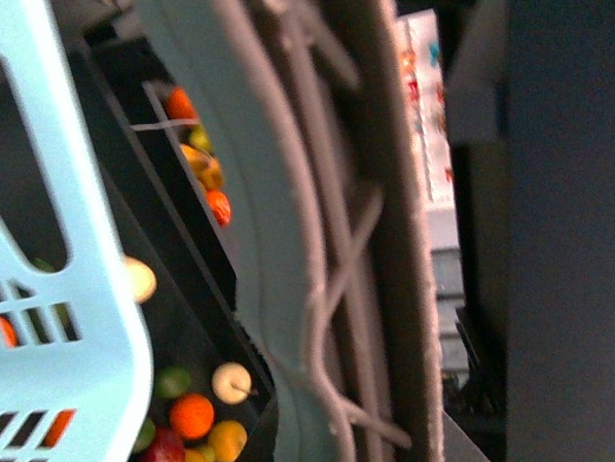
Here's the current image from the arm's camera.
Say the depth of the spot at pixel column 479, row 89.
23.6 centimeters.
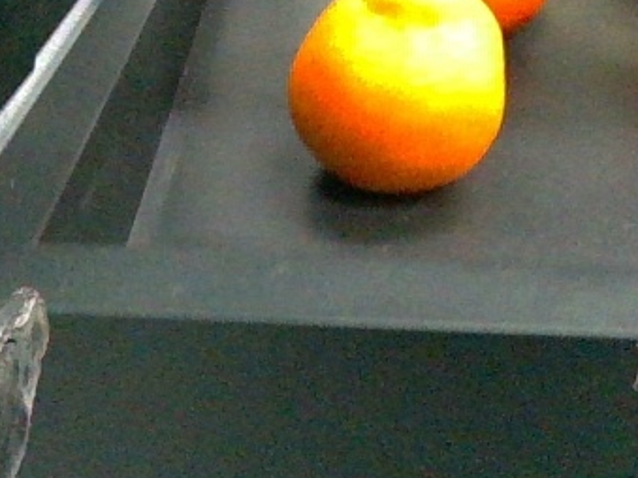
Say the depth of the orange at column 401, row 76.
26.9 centimeters.
